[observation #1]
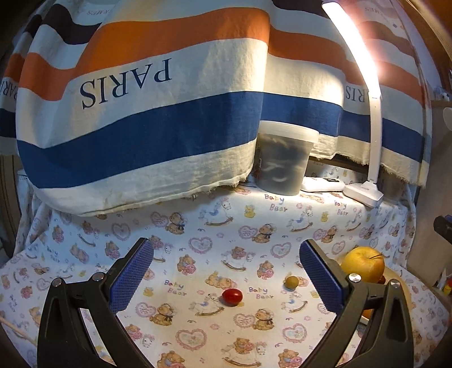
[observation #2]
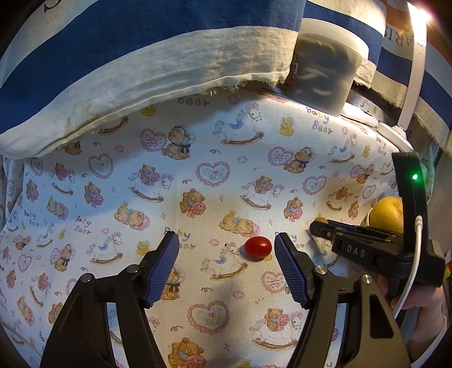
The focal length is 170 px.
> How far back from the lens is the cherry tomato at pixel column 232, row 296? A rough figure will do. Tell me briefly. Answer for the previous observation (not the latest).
It's roughly 8 inches from the lens.
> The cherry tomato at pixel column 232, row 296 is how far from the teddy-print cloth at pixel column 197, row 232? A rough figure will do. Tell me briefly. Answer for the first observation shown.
They're about 4 inches apart.
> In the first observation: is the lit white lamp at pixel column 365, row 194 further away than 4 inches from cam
Yep
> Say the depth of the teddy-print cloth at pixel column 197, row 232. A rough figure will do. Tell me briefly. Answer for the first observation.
Roughly 10 inches from the viewpoint.
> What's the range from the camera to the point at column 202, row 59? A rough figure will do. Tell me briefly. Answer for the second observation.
Roughly 3 inches from the viewpoint.
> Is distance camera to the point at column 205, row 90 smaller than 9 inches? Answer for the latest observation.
Yep
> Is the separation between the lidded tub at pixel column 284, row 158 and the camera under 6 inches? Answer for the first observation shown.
Nope
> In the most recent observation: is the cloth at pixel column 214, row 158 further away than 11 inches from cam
Nope
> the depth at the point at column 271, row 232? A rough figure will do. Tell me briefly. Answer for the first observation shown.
Depth: 10 inches.
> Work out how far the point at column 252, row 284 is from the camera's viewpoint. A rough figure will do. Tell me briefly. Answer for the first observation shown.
Maybe 10 inches.
